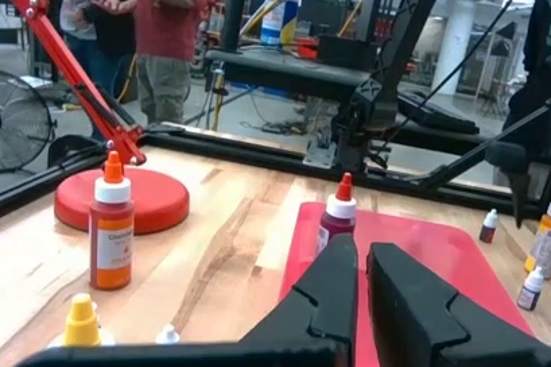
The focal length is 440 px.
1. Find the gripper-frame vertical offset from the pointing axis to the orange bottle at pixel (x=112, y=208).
9.1cm down
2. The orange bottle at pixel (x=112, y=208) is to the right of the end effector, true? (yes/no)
no
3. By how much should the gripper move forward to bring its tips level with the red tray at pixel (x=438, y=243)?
36.5cm
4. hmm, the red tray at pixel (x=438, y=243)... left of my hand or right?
right
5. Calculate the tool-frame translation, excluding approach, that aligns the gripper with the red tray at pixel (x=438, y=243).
12.1cm right, then 19.3cm down
